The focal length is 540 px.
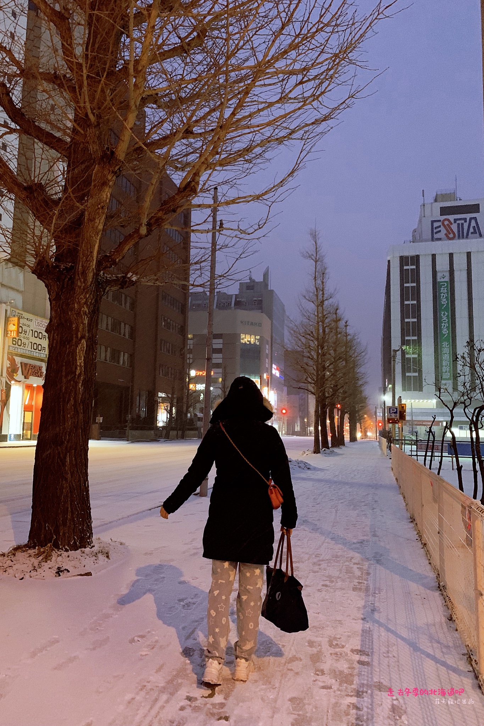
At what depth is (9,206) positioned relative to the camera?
29.6 meters

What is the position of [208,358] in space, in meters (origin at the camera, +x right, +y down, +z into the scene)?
(-0.88, -0.13, 14.27)

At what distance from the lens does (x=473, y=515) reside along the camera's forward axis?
3.66m

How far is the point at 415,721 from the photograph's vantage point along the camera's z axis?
294 centimetres

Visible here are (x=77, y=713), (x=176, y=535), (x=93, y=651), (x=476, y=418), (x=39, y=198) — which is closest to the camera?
(x=77, y=713)

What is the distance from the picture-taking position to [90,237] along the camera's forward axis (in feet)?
19.5

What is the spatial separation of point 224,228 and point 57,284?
2187mm

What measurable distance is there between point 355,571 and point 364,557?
29.3 inches

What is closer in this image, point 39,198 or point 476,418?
point 39,198

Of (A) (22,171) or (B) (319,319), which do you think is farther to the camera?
(B) (319,319)

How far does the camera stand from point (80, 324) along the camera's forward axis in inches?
234

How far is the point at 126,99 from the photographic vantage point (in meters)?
6.45

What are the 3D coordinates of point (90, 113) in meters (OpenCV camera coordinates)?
(-1.50, -2.46, 5.34)

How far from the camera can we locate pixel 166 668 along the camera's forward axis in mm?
3447

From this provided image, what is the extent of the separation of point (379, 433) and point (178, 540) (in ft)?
231

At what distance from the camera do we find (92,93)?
5.73 metres

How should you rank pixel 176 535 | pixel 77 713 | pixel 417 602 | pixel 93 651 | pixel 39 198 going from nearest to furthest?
pixel 77 713 < pixel 93 651 < pixel 417 602 < pixel 39 198 < pixel 176 535

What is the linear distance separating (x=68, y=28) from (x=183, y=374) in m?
61.7

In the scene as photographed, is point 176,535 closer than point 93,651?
No

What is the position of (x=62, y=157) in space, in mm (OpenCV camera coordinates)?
(-2200, -2524, 6652)

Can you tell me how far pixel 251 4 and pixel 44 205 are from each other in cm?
302

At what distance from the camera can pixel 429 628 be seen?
4387mm

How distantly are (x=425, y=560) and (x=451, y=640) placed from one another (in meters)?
2.72
